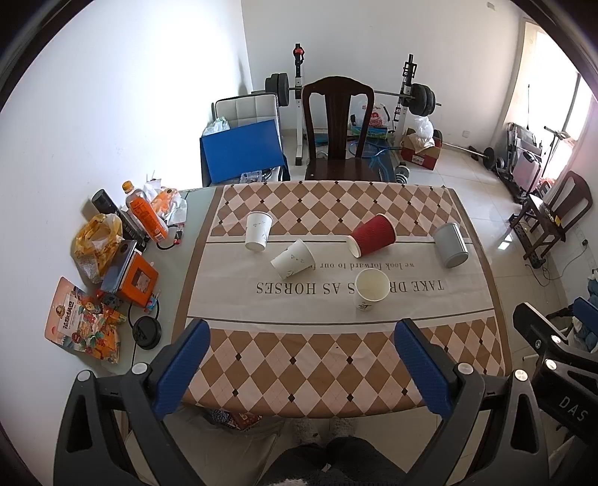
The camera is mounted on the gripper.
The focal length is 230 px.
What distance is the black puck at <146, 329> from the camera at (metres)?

The black puck at <146, 329> sits about 0.469 metres away.

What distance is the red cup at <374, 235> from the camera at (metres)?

The red cup at <374, 235> sits about 0.544 metres away.

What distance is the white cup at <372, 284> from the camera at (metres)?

The white cup at <372, 284> sits about 0.459 metres away.

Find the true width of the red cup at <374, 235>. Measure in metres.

0.073 metres

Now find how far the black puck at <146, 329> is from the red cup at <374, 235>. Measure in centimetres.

Close to 63.1 centimetres.

